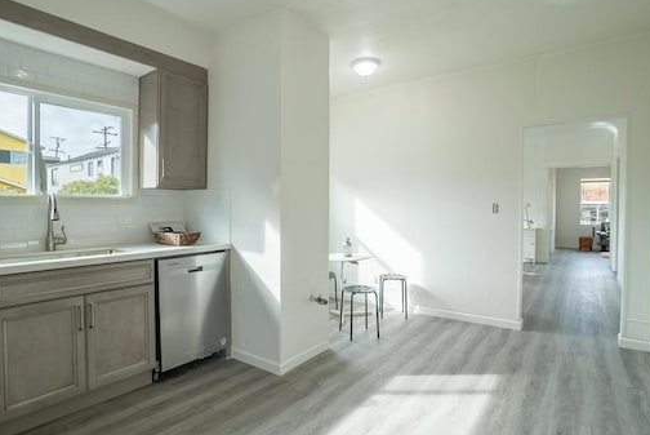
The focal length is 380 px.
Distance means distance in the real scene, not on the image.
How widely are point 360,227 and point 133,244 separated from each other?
9.47 ft

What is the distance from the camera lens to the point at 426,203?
15.2 ft

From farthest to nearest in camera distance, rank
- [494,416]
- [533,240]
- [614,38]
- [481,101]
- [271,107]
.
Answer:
[533,240] → [481,101] → [614,38] → [271,107] → [494,416]

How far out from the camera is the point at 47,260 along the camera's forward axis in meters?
2.40

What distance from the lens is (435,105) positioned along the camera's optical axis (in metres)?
4.53

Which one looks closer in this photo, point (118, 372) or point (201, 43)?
point (118, 372)

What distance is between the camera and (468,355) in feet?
11.1

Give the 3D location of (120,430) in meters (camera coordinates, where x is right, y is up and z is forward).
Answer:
(-1.19, -1.23, 2.16)

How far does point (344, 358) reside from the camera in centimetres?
327

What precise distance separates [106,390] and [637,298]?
4.41m

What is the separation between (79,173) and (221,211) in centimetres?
115

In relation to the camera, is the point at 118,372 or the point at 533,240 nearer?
the point at 118,372

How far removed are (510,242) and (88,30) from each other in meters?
4.20

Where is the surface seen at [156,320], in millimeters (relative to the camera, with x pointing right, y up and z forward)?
(-1229, -751, 2725)

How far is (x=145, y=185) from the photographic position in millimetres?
3212

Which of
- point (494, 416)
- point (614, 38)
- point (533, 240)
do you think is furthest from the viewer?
point (533, 240)

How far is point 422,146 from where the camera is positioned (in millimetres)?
4643

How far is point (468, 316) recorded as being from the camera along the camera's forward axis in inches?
171

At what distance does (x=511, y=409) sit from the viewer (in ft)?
8.21

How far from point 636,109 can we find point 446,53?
173 cm

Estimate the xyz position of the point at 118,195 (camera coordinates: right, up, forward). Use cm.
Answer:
(-177, 19, 318)

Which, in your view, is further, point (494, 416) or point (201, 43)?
point (201, 43)

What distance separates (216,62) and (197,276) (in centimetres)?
187
